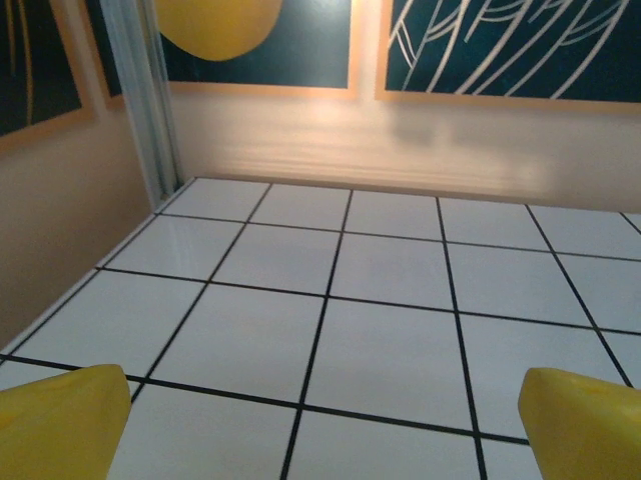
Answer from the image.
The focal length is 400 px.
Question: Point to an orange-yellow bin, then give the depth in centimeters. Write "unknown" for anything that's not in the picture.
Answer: unknown

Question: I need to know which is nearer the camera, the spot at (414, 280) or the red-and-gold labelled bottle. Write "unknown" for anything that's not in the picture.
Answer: unknown

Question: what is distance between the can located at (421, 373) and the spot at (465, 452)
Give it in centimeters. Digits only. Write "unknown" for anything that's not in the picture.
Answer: unknown

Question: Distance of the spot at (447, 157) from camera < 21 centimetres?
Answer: no

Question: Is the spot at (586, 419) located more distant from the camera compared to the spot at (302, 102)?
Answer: no

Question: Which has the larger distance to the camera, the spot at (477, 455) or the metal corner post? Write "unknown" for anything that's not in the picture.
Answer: metal corner post

